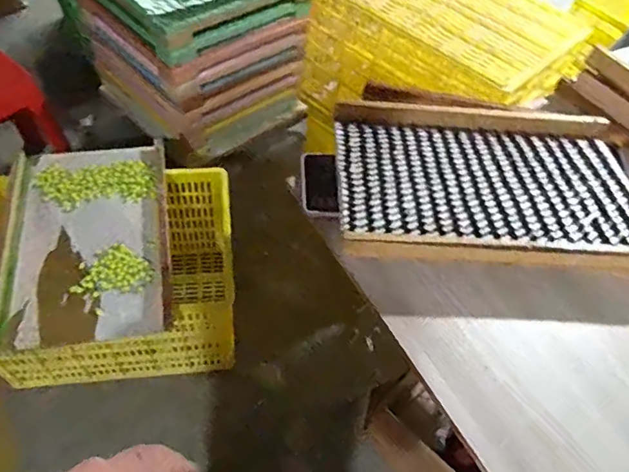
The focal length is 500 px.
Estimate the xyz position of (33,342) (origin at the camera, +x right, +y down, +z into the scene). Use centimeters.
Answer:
(-58.5, 22.2, 101.9)

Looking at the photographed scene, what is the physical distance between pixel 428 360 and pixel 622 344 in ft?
1.047

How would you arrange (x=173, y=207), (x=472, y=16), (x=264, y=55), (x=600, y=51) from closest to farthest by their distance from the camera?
(x=600, y=51), (x=472, y=16), (x=173, y=207), (x=264, y=55)

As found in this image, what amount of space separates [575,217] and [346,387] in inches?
30.41

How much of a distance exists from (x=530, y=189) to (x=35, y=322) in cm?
103.0

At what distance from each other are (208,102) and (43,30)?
47.23 inches

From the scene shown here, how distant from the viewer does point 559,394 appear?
0.772m

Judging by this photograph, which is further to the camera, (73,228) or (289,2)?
(289,2)

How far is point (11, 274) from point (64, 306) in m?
0.167

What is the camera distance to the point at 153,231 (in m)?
1.248

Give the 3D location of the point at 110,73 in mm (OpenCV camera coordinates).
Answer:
(-717, -570, 1735)

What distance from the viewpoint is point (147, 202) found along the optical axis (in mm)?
1280

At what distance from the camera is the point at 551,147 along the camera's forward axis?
3.447ft

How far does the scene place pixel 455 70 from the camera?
120.8 centimetres

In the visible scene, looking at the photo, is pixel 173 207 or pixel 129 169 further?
pixel 173 207

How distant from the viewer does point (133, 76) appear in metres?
1.684

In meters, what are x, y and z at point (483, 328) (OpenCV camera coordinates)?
(0.273, 0.149, 0.820)

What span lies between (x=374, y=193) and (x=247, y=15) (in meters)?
0.870

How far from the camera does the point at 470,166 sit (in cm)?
98.8

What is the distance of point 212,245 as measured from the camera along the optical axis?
5.225 ft

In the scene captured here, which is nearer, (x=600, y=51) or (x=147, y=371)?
(x=600, y=51)

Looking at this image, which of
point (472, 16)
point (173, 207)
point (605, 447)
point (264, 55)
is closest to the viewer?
point (605, 447)

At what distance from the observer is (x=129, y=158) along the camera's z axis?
1325 millimetres
